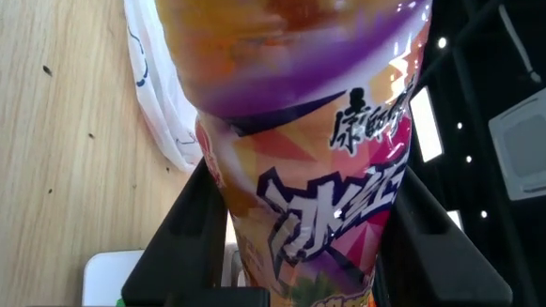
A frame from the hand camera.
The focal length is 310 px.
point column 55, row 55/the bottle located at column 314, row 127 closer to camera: The bottle located at column 314, row 127
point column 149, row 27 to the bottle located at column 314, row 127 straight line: 14cm
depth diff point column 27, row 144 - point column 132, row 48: -7cm
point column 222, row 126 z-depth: 7cm
